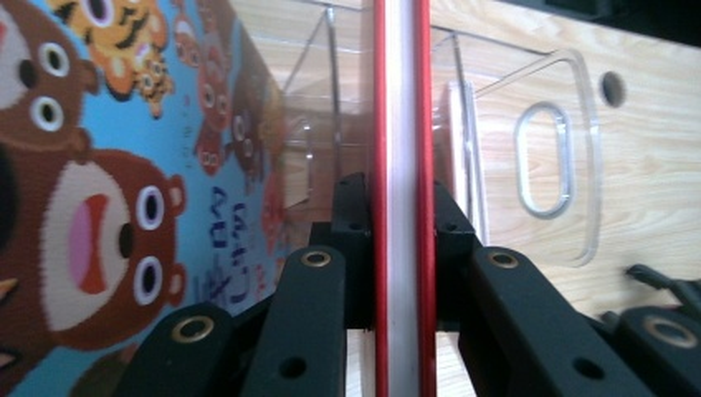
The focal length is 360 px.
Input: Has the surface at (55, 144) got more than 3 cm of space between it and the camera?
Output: yes
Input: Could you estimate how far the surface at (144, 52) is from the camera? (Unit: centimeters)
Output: I'd estimate 9.1 cm.
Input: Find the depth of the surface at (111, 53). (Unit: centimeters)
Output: The camera is 7.8 cm from the surface at (111, 53).
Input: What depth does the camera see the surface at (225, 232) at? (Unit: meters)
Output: It's 0.147 m away.
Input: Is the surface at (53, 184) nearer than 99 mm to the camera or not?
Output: yes
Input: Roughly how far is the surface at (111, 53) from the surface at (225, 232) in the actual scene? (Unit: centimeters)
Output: 8.3 cm
